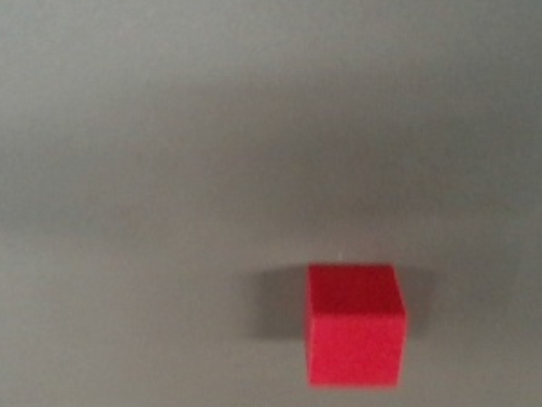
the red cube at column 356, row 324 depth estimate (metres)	0.258
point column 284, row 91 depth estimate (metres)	0.249
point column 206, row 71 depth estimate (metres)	0.246
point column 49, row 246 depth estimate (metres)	0.279
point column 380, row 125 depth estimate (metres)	0.255
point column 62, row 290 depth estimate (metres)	0.289
